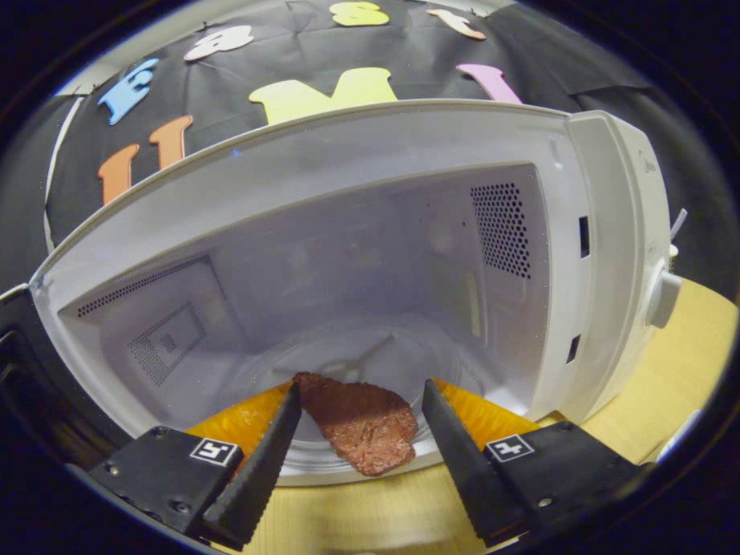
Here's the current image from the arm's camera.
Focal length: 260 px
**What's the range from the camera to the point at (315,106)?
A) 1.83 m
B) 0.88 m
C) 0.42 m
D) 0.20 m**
C

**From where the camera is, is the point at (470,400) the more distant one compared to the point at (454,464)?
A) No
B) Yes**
B

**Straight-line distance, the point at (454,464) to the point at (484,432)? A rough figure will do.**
0.02 m

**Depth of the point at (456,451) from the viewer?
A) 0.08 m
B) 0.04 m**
A

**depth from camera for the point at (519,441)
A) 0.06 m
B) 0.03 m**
A

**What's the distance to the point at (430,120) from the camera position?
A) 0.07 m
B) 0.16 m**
A

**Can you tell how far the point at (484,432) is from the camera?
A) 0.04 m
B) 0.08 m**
B

